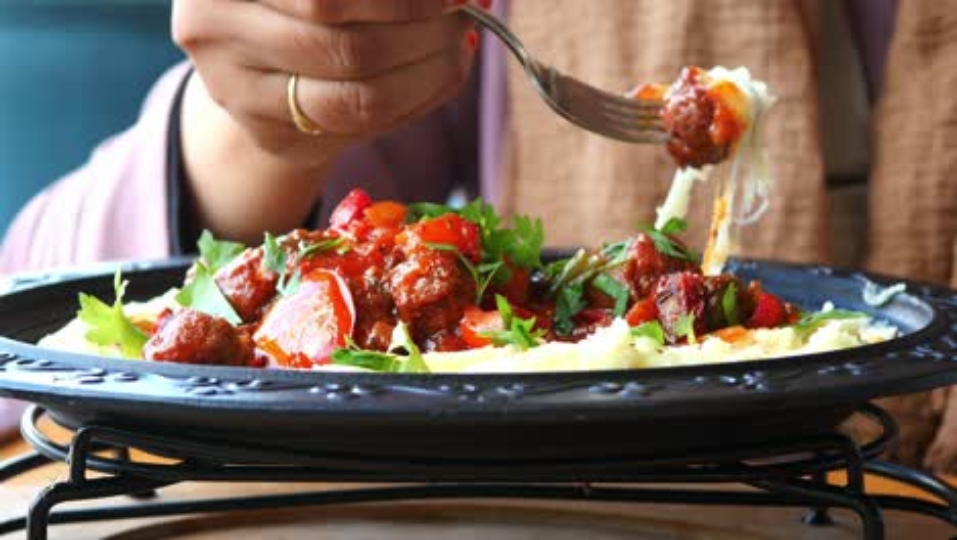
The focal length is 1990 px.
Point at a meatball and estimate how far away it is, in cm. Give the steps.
Position in the image: (199, 340)
Opposite edges: (150, 338), (252, 346)
Apparent span = sqrt((252 - 150)^2 + (346 - 338)^2) = 102 px
True span: about 2.6 cm
Depth = focal length * true span / apparent span = 1990 * 2.6 / 102 = 50.7 cm
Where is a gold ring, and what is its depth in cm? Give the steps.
Position in the image: (297, 109)
Opposite edges: (289, 76), (309, 133)
Apparent span = sqrt((309 - 289)^2 + (133 - 76)^2) = 60 px
True span: about 2.0 cm
Depth = focal length * true span / apparent span = 1990 * 2.0 / 60 = 66.3 cm
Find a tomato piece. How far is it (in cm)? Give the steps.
Position in the image: (307, 322)
Opposite edges: (272, 356), (346, 287)
Apparent span = sqrt((346 - 272)^2 + (356 - 287)^2) = 101 px
True span: about 2.8 cm
Depth = focal length * true span / apparent span = 1990 * 2.8 / 101 = 55.2 cm
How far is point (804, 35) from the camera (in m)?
0.83
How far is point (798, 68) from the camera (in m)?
0.83
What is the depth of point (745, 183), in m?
0.66
